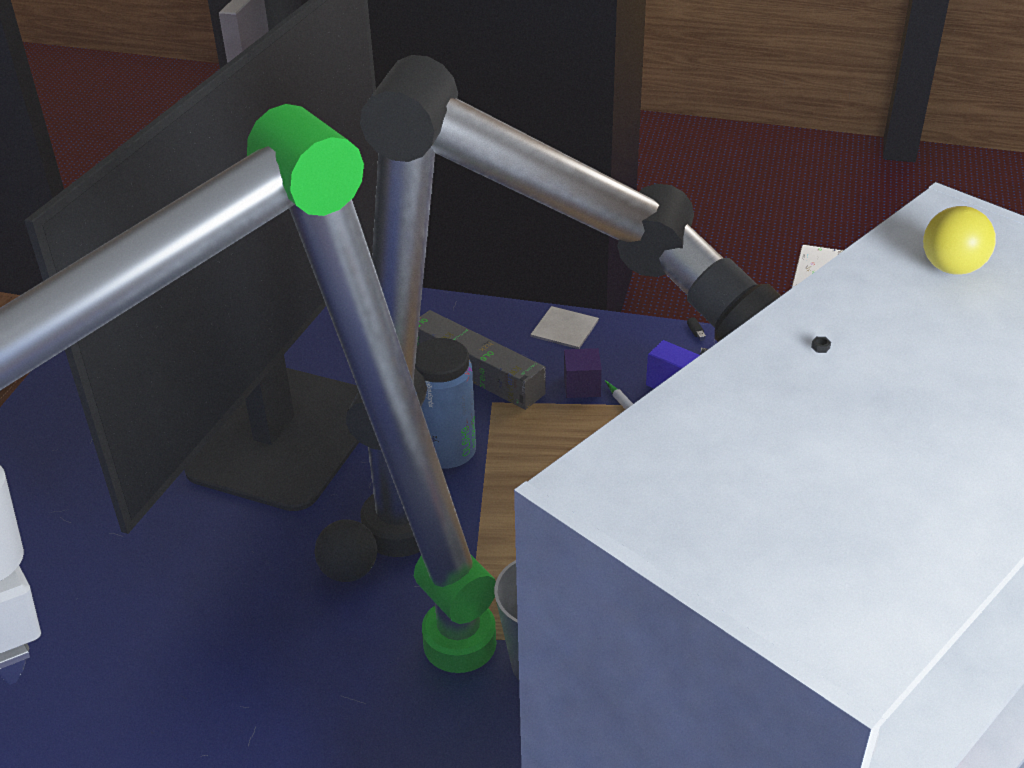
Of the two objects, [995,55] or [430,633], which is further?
[995,55]

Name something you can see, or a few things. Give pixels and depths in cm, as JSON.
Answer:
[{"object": "nut", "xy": [821, 344], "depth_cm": 74.4}, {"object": "monitor", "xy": [229, 300], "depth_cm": 131.1}]

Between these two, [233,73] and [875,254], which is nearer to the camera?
[875,254]

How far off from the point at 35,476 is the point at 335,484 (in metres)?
0.354

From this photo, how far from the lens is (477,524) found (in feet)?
4.585

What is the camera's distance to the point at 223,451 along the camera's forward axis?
148.4 cm

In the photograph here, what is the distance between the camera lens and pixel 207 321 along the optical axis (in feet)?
4.200

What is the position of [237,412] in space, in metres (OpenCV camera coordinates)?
(-0.336, 0.035, 1.539)

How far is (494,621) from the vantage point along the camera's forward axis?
4.097 ft

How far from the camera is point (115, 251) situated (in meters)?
0.798

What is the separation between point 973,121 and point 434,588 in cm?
295.6

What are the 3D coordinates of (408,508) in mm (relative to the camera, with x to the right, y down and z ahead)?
(-90, 109, 1097)

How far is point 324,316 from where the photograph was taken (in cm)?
170.6

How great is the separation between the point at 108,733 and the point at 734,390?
2.536 feet

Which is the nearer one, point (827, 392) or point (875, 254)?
point (827, 392)

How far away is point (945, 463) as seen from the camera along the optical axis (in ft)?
2.178

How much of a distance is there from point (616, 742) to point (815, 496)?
0.599 ft

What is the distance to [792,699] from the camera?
0.568 meters
